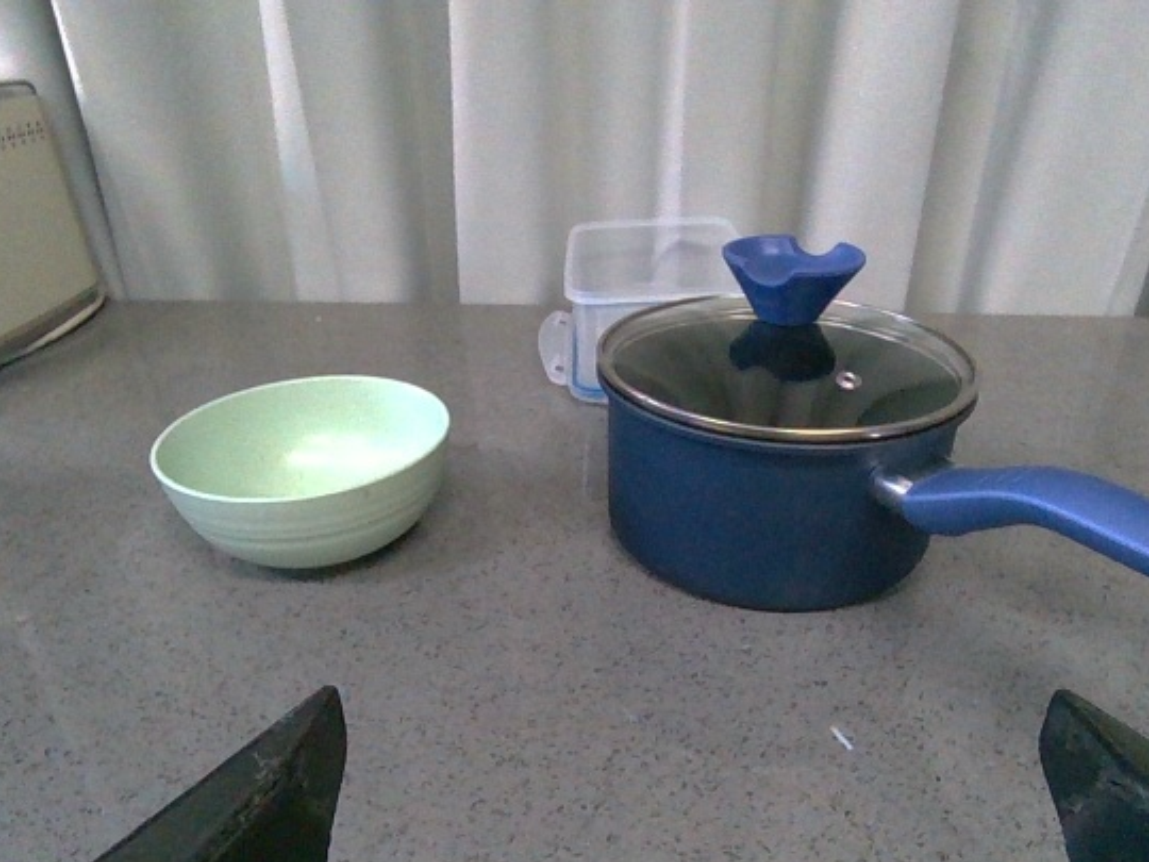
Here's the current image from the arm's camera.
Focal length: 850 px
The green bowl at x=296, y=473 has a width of 123 millimeters.
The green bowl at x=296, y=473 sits 445 millimeters from the camera.
